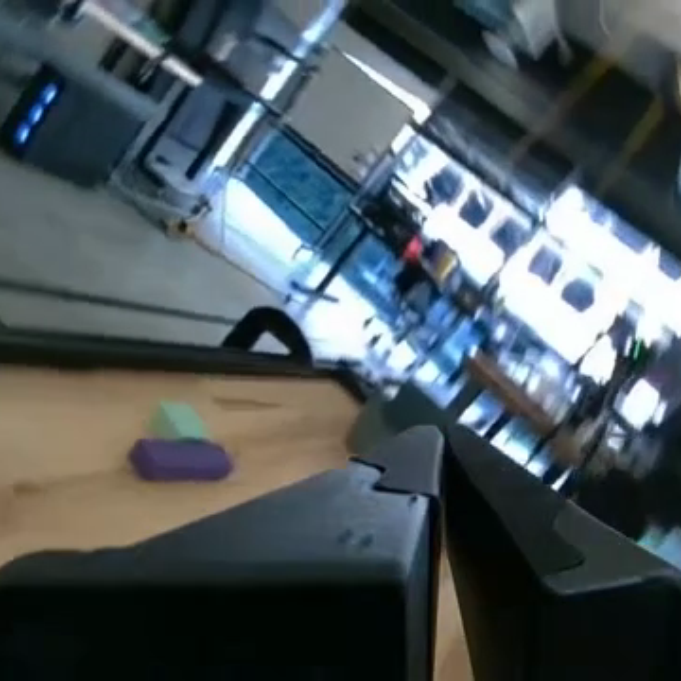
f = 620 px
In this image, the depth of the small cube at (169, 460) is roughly 401 millimetres.
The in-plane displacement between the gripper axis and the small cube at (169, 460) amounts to 151 millimetres left and 152 millimetres down.
